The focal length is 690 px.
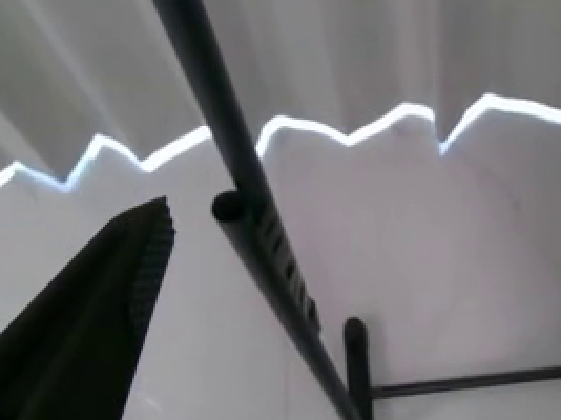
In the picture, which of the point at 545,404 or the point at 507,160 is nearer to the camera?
the point at 545,404

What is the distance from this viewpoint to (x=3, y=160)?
57.74 inches

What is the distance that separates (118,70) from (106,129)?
0.649 feet

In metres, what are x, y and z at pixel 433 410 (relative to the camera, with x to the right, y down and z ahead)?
(0.252, 0.329, 1.080)

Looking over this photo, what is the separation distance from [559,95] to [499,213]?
0.886ft

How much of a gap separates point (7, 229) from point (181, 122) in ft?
1.30

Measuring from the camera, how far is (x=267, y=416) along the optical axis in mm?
1123

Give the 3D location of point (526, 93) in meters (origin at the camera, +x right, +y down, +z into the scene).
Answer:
(0.481, -0.228, 1.287)

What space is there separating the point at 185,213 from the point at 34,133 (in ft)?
1.06

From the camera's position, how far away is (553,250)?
3.841ft

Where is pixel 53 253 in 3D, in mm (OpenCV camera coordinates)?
(-420, 83, 1350)

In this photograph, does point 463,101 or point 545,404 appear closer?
point 545,404

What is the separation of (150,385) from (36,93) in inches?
22.45

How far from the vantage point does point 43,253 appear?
136.0 centimetres

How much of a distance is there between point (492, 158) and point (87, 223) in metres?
0.79

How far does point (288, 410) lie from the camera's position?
1.12m

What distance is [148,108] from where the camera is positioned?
1352mm

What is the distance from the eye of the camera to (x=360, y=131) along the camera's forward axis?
1.36m

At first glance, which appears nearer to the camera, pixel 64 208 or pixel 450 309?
pixel 450 309

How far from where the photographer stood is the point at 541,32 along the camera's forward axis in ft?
3.78

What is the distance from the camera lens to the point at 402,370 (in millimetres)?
1130
